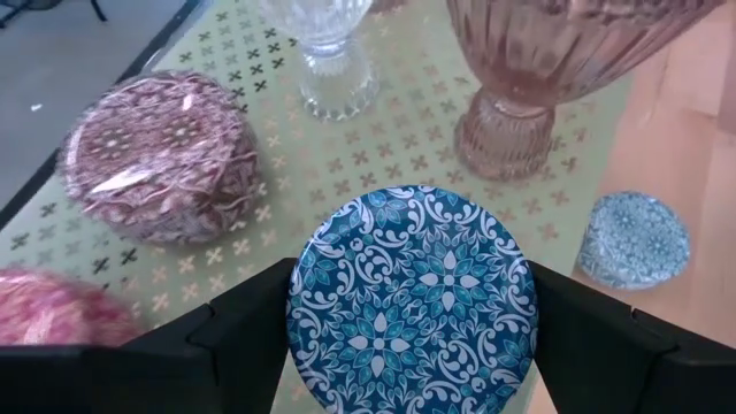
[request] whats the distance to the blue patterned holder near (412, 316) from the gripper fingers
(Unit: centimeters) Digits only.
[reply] 2.4
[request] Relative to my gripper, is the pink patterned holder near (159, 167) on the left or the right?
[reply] left
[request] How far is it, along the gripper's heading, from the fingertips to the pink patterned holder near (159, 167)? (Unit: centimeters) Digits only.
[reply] 1.8
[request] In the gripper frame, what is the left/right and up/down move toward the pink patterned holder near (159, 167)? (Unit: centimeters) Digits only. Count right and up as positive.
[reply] [-7.7, 2.8]
